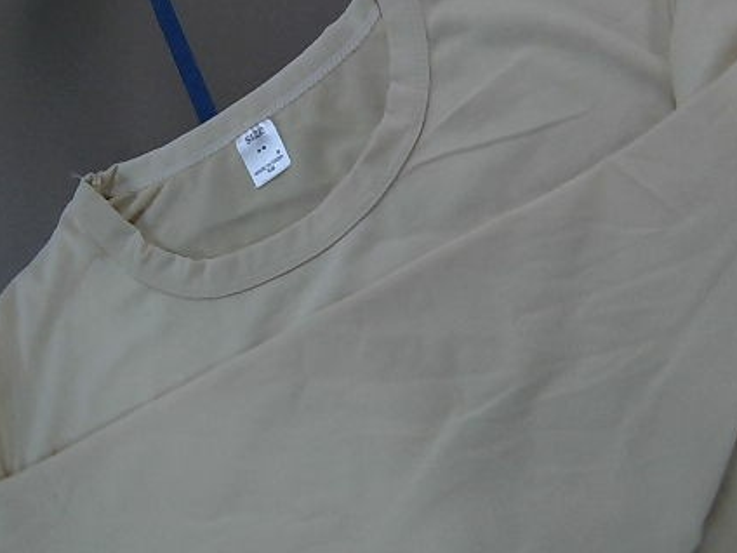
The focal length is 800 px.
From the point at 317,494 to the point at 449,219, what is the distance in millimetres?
124

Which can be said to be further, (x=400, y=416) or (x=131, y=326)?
(x=131, y=326)

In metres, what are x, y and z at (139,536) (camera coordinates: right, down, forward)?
(-0.102, 0.116, 0.365)

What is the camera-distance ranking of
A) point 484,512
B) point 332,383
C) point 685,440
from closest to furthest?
point 685,440 → point 484,512 → point 332,383

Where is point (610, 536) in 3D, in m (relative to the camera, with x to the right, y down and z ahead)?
(0.084, 0.090, 0.287)

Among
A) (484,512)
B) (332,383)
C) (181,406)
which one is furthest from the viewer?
(181,406)

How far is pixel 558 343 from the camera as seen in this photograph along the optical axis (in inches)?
11.90

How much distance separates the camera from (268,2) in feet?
1.194

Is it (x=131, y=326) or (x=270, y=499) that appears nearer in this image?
(x=270, y=499)

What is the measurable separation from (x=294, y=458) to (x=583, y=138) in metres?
0.174

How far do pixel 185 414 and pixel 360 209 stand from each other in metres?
0.122

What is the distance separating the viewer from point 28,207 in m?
0.412

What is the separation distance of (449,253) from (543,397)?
6.6 cm

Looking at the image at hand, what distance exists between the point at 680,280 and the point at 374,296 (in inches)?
4.61

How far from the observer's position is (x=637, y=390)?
0.291 m

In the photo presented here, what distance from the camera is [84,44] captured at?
40.5 cm

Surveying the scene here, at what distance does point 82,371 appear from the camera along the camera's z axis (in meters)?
0.388

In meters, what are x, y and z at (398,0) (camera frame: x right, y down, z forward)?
(0.013, -0.116, 0.333)

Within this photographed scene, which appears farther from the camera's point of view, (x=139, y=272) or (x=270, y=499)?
(x=139, y=272)

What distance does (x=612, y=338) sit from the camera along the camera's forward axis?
11.62 inches

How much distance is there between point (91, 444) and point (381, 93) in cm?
21.2

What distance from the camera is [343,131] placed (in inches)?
13.53

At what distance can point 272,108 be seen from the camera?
0.358 m
